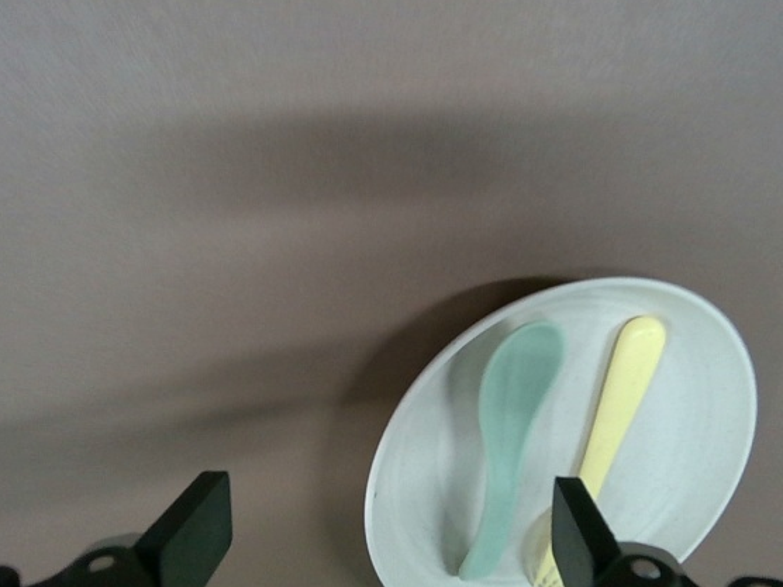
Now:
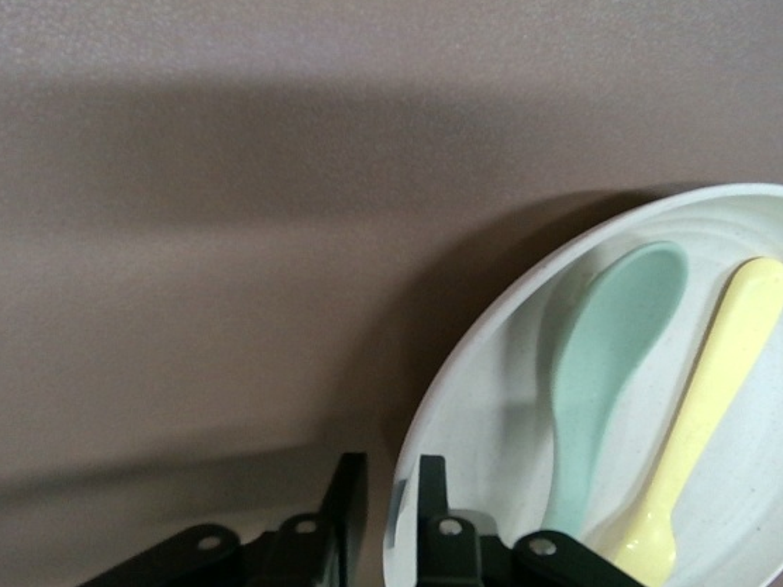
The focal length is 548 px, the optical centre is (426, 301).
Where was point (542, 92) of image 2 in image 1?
[454, 224]
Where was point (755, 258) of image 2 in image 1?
[637, 317]
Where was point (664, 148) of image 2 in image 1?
[553, 247]
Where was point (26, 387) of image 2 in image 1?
[139, 429]
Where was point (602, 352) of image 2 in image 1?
[511, 393]
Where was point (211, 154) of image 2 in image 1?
[241, 286]
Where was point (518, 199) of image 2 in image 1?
[446, 292]
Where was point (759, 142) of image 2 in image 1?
[632, 234]
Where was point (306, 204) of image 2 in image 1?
[301, 310]
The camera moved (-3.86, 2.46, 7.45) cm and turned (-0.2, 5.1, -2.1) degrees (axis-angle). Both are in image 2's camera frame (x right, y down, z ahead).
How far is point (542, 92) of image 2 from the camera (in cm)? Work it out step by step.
Match in image 1: (454, 224)
Lens distortion: small
With the camera's turn undone = (454, 224) rotated by (0.2, -5.1, 2.1) degrees = (408, 222)
Parallax in x = 408 - 542 = -134 px
Pixels from centre = 408 - 426 = -18 px
Depth = (focal length × move right - pixels from centre × move ahead) / parallax = (548 × (-3.86) - (-18) × 7.45) / (-134) = (-2115.28 - (-134.1)) / (-134) = -1981.18 / (-134) = 14.8 cm
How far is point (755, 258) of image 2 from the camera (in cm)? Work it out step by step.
Match in image 1: (637, 317)
Lens distortion: small
With the camera's turn undone = (637, 317) rotated by (0.2, -5.1, 2.1) degrees = (582, 321)
Parallax in x = 582 - 755 = -173 px
Pixels from centre = 582 - 426 = 156 px
Depth = (focal length × move right - pixels from centre × move ahead) / parallax = (548 × (-3.86) - 156 × 7.45) / (-173) = (-2115.28 - 1162.2) / (-173) = -3277.48 / (-173) = 18.9 cm
